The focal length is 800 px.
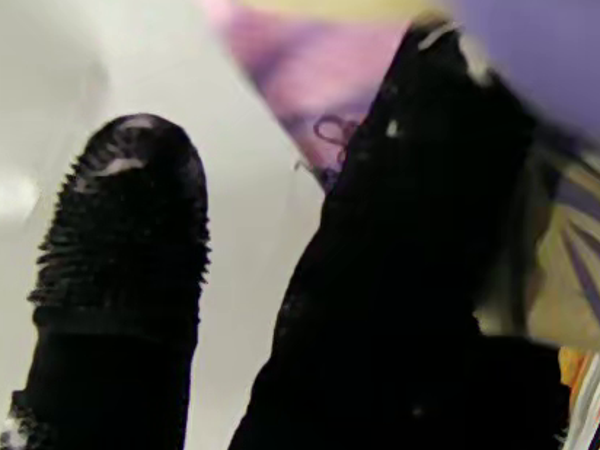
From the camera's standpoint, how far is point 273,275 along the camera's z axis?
2.802 ft

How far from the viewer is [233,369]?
831mm

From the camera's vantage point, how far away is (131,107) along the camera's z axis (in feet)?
2.44

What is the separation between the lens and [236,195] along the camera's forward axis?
2.691ft

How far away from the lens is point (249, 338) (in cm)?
84.3

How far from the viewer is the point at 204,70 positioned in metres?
0.77
